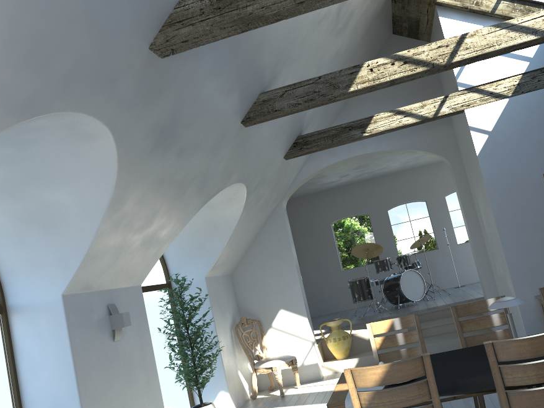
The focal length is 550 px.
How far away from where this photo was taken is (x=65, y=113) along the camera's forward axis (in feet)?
10.3

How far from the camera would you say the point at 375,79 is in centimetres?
504

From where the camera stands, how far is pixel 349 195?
44.0 feet

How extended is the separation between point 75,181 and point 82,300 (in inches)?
44.2

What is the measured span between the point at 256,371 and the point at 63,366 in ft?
13.0

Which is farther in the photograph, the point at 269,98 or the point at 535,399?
the point at 269,98

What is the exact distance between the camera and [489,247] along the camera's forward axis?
7404 mm

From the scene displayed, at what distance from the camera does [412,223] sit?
515 inches

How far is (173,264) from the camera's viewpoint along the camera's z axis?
24.6 ft

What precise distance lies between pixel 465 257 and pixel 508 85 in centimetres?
677

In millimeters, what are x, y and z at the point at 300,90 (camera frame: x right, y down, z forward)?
(273, -1068, 5193)

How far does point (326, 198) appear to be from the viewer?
13.5 m

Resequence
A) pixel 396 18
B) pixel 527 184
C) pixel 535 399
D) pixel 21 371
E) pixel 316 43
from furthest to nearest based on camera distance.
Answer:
1. pixel 396 18
2. pixel 527 184
3. pixel 316 43
4. pixel 21 371
5. pixel 535 399

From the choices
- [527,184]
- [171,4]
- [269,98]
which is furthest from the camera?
[527,184]

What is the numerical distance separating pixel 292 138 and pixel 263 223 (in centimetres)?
176

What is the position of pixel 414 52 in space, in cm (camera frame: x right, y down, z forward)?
(130, -138, 498)

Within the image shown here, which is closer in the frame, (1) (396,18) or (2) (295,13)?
(2) (295,13)

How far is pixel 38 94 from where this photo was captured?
9.33ft

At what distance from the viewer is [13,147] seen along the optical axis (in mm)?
3537

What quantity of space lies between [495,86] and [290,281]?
395 centimetres

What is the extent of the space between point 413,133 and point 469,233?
1.67 m

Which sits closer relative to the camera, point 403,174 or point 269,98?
point 269,98

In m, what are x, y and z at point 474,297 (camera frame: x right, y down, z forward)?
(3.53, 1.64, 9.47)
